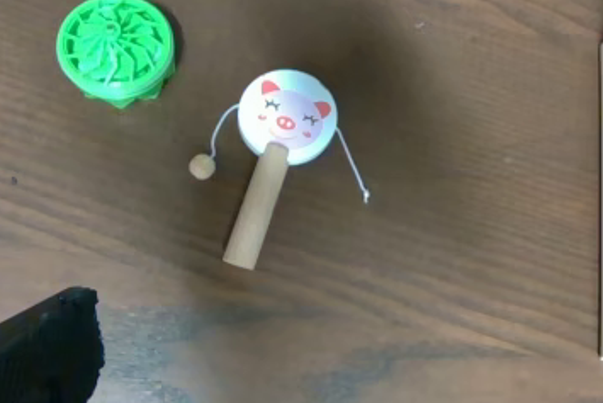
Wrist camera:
Prompt: Which side of the green round toy do I nudge, right or left, so it ends up closer to the middle of the image?
A) right B) left
Response: B) left

Prompt: If the green round toy and the pig-faced rattle drum were packed in a box in reverse order from how the photo shows them, which side would the green round toy be on, right or left?
A) right B) left
Response: A) right

Prompt: Were the photo printed and hung upside down on a wall, which of the green round toy or the pig-faced rattle drum would be seen nearer the ceiling?
A) the pig-faced rattle drum B) the green round toy
Response: A) the pig-faced rattle drum

Prompt: Ranked by vertical place in the image, with rank 1 nearest the top edge, which of the pig-faced rattle drum or the green round toy has the lower-numbered rank?
A) the pig-faced rattle drum B) the green round toy
Response: B) the green round toy

